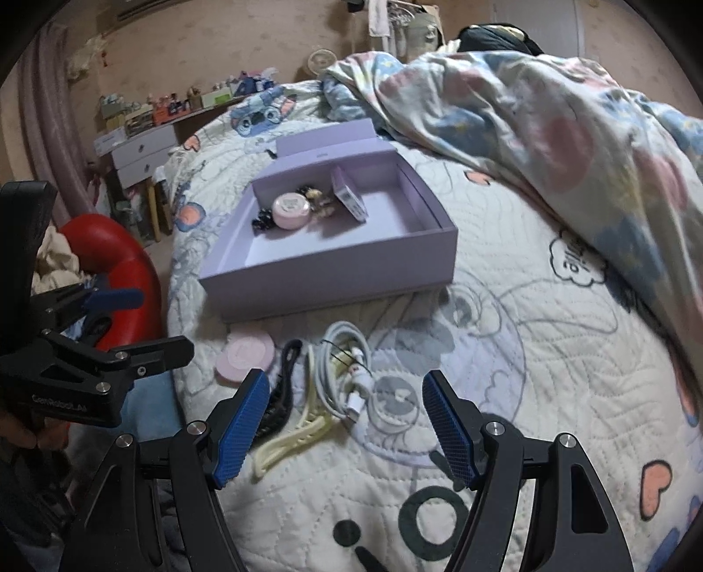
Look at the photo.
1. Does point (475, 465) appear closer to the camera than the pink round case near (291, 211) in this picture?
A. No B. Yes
B
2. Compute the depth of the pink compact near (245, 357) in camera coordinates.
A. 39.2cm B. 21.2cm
B
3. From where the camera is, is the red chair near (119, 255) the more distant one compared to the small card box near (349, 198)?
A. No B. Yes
B
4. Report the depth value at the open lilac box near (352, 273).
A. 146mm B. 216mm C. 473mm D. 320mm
B
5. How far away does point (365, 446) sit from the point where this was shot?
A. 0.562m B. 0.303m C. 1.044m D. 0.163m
D
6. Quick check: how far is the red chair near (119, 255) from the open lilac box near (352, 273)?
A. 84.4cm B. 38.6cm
A
